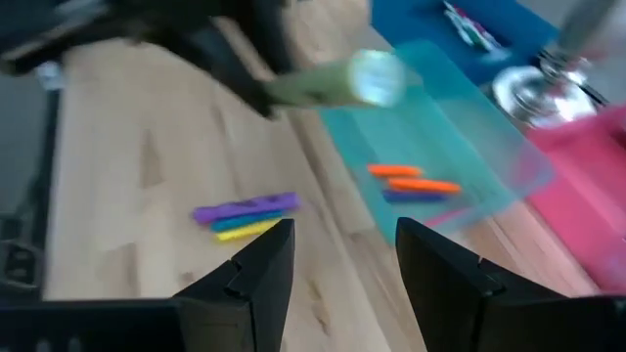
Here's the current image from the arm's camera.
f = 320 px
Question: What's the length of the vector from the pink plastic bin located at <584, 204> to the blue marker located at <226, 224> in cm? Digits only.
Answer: 37.3

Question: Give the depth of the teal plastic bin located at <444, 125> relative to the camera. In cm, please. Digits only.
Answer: 44.8

